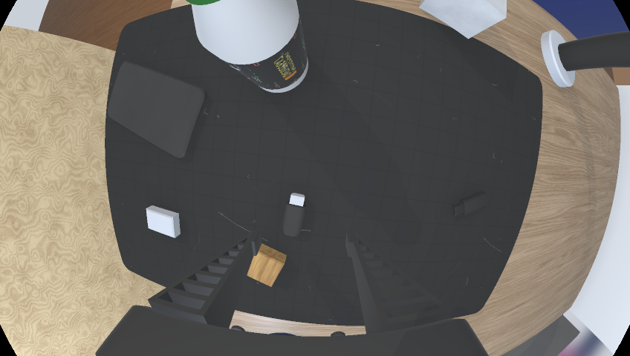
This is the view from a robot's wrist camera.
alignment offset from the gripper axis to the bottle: Left: 1.6 cm, up: 11.8 cm
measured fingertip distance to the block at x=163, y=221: 15.9 cm
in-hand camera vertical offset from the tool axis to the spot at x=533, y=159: Up: 5.9 cm
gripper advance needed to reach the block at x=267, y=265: 2.7 cm
